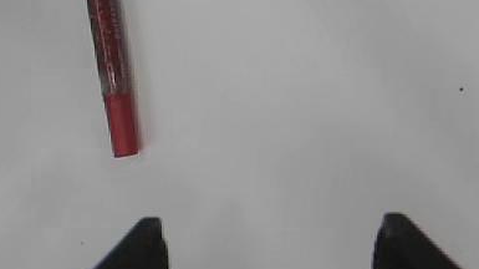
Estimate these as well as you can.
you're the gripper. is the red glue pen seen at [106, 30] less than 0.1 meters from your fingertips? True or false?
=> false
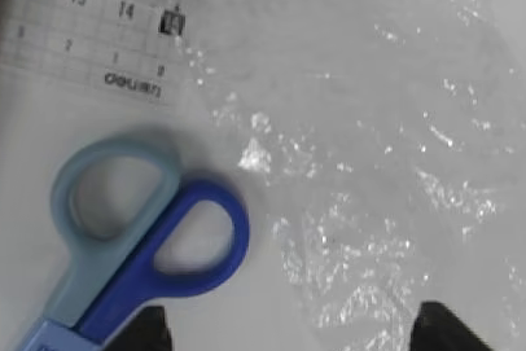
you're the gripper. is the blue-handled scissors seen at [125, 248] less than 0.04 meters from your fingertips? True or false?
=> false
